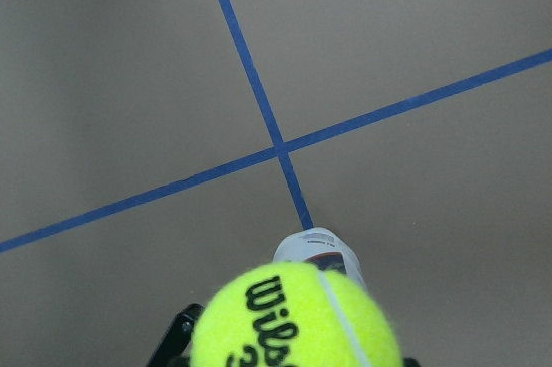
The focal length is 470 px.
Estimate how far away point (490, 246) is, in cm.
40.0
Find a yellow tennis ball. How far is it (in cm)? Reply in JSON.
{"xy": [287, 314], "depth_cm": 14.0}
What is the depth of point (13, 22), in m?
0.484
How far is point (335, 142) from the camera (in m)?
0.424
